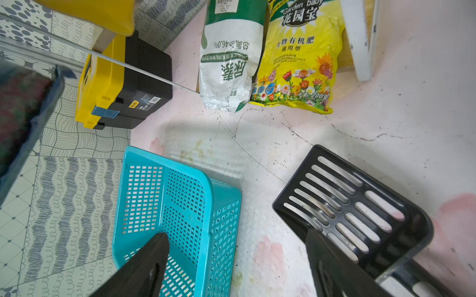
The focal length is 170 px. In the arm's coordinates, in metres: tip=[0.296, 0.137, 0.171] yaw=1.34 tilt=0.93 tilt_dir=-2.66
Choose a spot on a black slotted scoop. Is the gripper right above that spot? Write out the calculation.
Black slotted scoop: pixel (331, 199)
Going straight down, the gripper lands at: (316, 208)
Offset right in the picture ≈ 0.017 m
Offset up in the picture ≈ 0.011 m
Picture right, in the arm's axes = (cos(yaw), sin(yaw)) = (cos(1.34), sin(1.34)) = (0.229, 0.973)
Picture up, in the arm's axes = (-sin(yaw), cos(yaw)) = (-0.973, 0.229)
Move = offset right × picture right + offset up × picture up = 0.017 × (0.229, 0.973) + 0.011 × (-0.973, 0.229) = (-0.007, 0.019) m
New position = tip + move = (0.296, 0.137) + (-0.007, 0.019) = (0.289, 0.156) m
Distance to move = √((-0.007)² + 0.019²) = 0.02025 m
Lined up (within 0.02 m)? 0.02025 ≥ 0.02, so no
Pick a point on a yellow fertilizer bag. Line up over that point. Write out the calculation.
Yellow fertilizer bag: pixel (295, 82)
Going straight down, the gripper lands at: (316, 208)
Offset right in the picture ≈ 0.007 m, ignoring height (the point only appears left of the landing spot because of the viewpoint)
Offset up in the picture ≈ 0.128 m
Picture right, in the arm's axes = (cos(yaw), sin(yaw)) = (cos(1.34), sin(1.34)) = (0.229, 0.973)
Picture up, in the arm's axes = (-sin(yaw), cos(yaw)) = (-0.973, 0.229)
Move = offset right × picture right + offset up × picture up = 0.007 × (0.229, 0.973) + 0.128 × (-0.973, 0.229) = (-0.123, 0.036) m
New position = tip + move = (0.296, 0.137) + (-0.123, 0.036) = (0.173, 0.173) m
Distance to move = √((-0.123)² + 0.036²) = 0.128 m
Already lined up (within 0.02 m)? 0.128 ≥ 0.02, so no
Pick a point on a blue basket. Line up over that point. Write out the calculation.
Blue basket: pixel (171, 200)
Going straight down, the gripper lands at: (316, 208)
Offset right in the picture ≈ -0.375 m
Offset up in the picture ≈ -0.022 m, ignoring height (the point only appears above the landing spot because of the viewpoint)
Picture right, in the arm's axes = (cos(yaw), sin(yaw)) = (cos(1.34), sin(1.34)) = (0.229, 0.973)
Picture up, in the arm's axes = (-sin(yaw), cos(yaw)) = (-0.973, 0.229)
Move = offset right × picture right + offset up × picture up = -0.375 × (0.229, 0.973) + (-0.022) × (-0.973, 0.229) = (-0.064, -0.370) m
New position = tip + move = (0.296, 0.137) + (-0.064, -0.370) = (0.232, -0.233) m
Distance to move = √((-0.064)² + (-0.370)²) = 0.375 m
Already lined up (within 0.02 m)? 0.375 ≥ 0.02, so no
